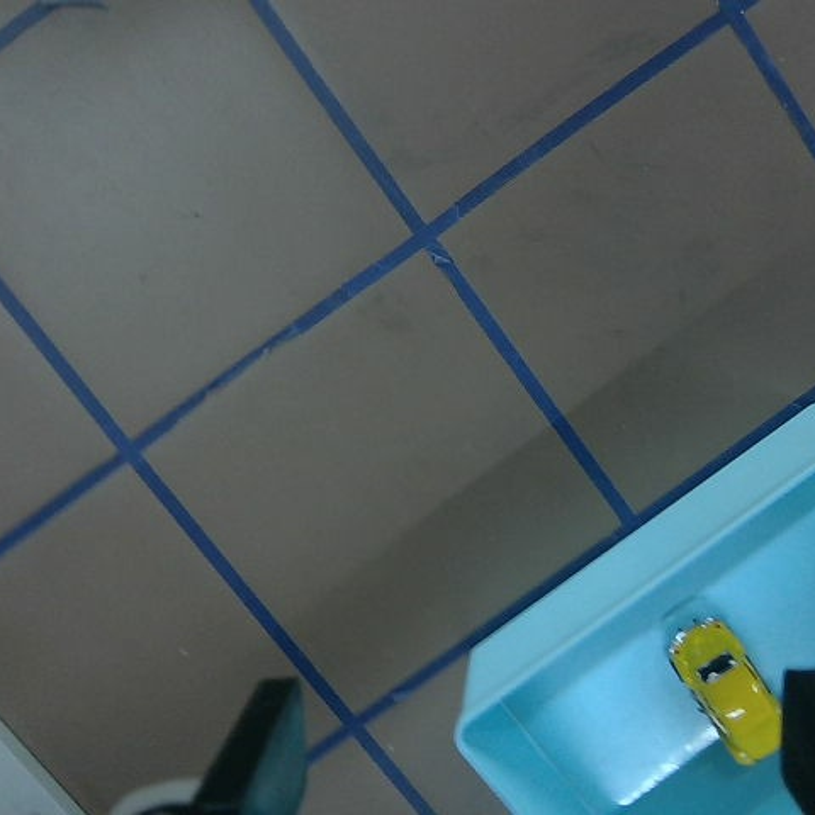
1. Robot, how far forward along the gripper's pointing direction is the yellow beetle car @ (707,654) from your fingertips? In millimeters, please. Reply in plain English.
The approach depth from the fingertips to the yellow beetle car @ (707,654) is about 345 millimeters.
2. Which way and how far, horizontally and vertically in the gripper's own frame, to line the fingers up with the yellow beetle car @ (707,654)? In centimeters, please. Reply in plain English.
The sideways and vertical offset from the gripper's axis to the yellow beetle car @ (707,654) is 13.7 centimeters right and 14.3 centimeters down.
